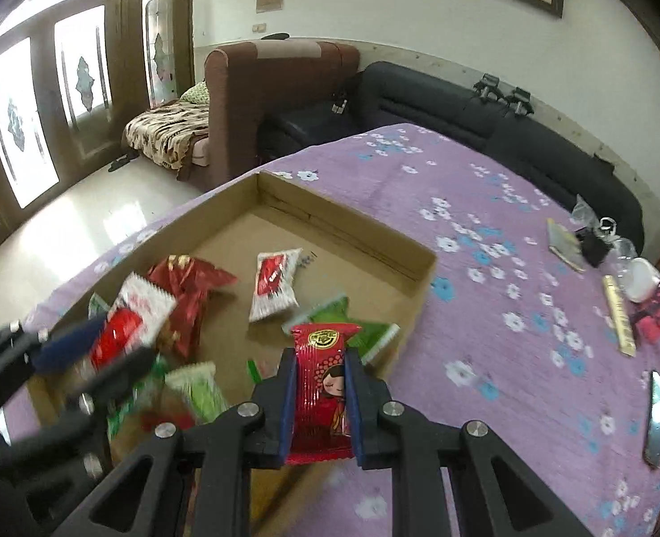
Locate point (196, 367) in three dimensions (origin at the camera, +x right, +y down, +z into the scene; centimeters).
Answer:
(-8.3, 6.1, 14.8)

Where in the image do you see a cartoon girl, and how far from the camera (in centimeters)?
(327,383), 10.4 centimeters

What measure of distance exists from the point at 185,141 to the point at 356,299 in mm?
1559

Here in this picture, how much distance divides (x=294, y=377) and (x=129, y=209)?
1.99m

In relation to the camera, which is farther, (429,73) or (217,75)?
(429,73)

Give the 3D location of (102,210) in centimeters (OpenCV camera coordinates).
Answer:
(-165.8, -45.8, 146.5)

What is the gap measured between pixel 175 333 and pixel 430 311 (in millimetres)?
201

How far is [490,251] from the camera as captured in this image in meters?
0.29

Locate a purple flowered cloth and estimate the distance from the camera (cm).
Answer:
[502, 295], 24.8 cm

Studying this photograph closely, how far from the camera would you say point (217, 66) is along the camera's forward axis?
0.87 m

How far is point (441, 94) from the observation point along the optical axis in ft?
3.64

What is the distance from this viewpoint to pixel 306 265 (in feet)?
0.78

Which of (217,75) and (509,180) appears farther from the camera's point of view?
(217,75)

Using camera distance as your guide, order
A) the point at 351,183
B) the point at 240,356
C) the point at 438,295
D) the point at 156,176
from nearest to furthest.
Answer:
the point at 240,356 → the point at 438,295 → the point at 351,183 → the point at 156,176

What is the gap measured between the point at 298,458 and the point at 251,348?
10.3 cm

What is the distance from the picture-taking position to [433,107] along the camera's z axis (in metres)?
1.16

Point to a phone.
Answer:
(656, 411)

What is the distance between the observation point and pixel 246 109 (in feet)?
3.53

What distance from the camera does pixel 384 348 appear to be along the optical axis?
172 mm

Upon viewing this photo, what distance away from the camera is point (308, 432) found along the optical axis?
0.09 metres
